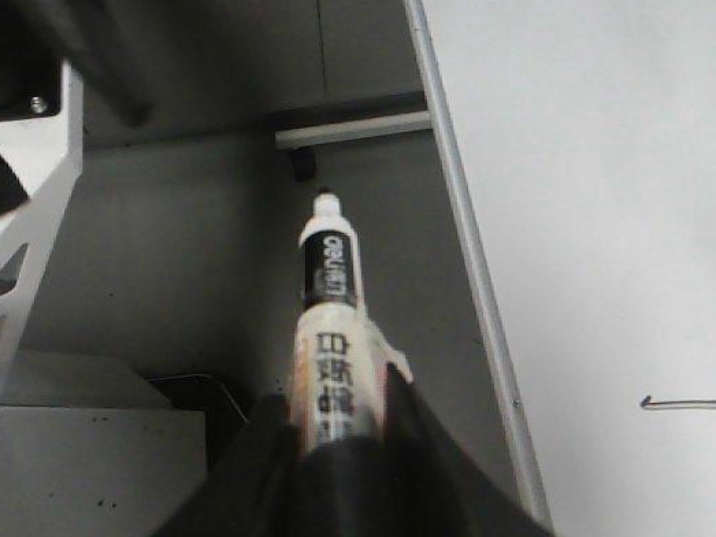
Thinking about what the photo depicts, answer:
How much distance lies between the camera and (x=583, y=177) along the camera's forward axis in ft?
1.22

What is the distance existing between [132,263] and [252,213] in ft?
0.74

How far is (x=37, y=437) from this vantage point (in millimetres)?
561

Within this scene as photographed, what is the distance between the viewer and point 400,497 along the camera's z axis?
0.08 metres

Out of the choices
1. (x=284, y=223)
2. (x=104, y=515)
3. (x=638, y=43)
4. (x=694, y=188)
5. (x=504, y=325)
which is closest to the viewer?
(x=694, y=188)

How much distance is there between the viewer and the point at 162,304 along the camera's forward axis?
1.13 metres

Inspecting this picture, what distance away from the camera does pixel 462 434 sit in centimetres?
104.7

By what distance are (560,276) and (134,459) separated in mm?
506

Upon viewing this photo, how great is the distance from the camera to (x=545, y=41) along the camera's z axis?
0.40m

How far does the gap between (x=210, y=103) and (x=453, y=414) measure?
2.072 ft

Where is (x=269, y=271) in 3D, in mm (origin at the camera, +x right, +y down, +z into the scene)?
(-153, 6, 1149)

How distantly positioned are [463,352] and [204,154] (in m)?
0.58

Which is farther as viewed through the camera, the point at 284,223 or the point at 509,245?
the point at 284,223

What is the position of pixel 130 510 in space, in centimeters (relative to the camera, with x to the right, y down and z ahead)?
(-22.7, 24.1, 67.2)

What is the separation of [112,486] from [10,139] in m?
0.38

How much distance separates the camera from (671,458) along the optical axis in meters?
0.32

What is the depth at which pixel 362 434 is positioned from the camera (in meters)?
0.10

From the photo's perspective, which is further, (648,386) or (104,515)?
(104,515)

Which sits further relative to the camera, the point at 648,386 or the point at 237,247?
the point at 237,247

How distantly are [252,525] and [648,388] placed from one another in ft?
0.99

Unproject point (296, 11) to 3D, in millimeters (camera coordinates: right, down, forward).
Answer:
(-82, -339, 888)

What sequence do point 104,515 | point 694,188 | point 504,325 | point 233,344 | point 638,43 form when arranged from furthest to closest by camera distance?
point 233,344
point 104,515
point 504,325
point 638,43
point 694,188

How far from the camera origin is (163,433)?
76.7 cm
